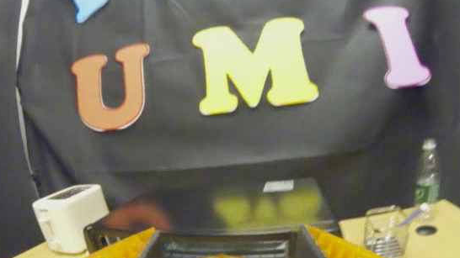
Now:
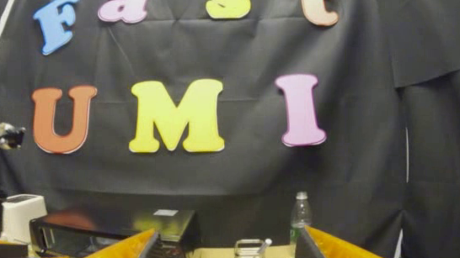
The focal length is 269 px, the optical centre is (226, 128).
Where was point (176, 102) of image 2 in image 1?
[251, 48]
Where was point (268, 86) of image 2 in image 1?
[355, 22]
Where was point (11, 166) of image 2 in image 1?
[57, 155]
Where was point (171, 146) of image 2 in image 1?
[253, 101]
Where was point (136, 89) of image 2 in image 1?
[198, 39]
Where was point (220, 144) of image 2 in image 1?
[313, 92]
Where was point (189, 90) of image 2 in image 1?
[264, 32]
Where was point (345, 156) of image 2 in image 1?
[448, 99]
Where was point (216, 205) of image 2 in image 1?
[317, 169]
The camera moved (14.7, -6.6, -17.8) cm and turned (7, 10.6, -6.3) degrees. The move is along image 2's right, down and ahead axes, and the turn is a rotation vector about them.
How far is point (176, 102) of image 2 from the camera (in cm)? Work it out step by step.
Match in image 1: (251, 48)
Lens distortion: too large to triangulate
Depth ≈ 101.2 cm
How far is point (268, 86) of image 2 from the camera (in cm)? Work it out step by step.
Match in image 1: (355, 22)
Lens distortion: too large to triangulate
Depth ≈ 100.7 cm
